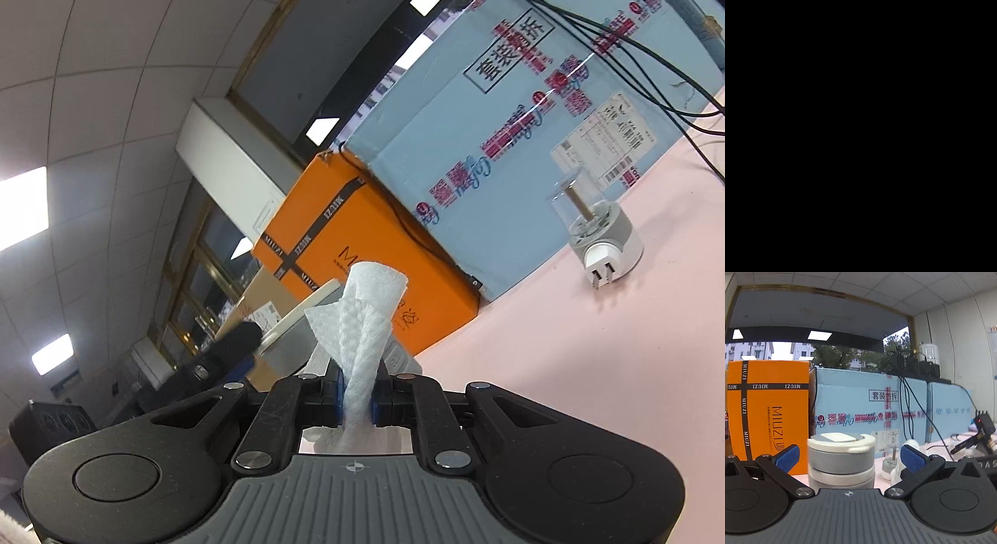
Seen from the camera, the spot at pixel <955, 438> lies at a depth of 0.721 m.
From the lens, the spot at pixel <851, 366> is about 3.916 m away.
As for the spot at pixel <936, 435> and the spot at pixel <943, 306>, the farther away is the spot at pixel <943, 306>.
With the spot at pixel <958, 512> set to zero depth, the spot at pixel <754, 415> sits at 0.261 m.
